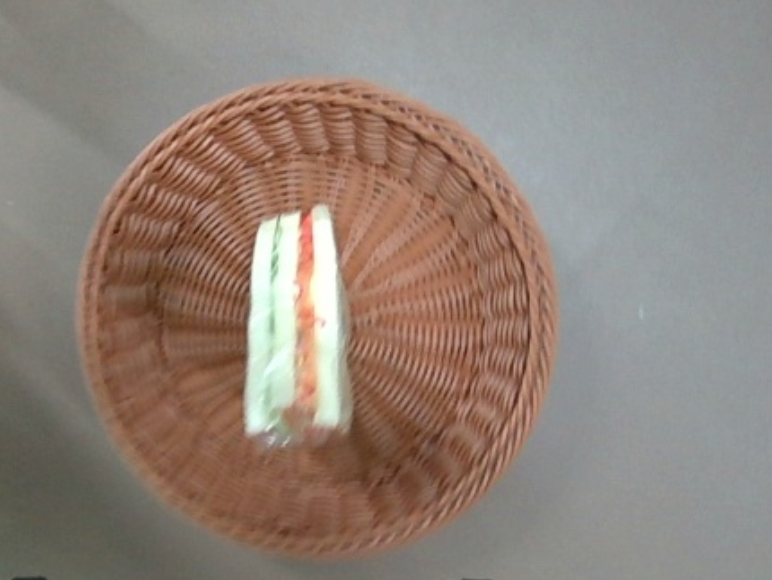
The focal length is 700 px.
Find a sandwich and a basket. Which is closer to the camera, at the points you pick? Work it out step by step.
Sandwich: at (300, 325), depth ≈ 38.2 cm
Basket: at (148, 252), depth ≈ 45.6 cm
Comparison: 38.2 < 45.6
Answer: sandwich
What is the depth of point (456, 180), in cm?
40.8
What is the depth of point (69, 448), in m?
0.52
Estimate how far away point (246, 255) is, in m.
0.45
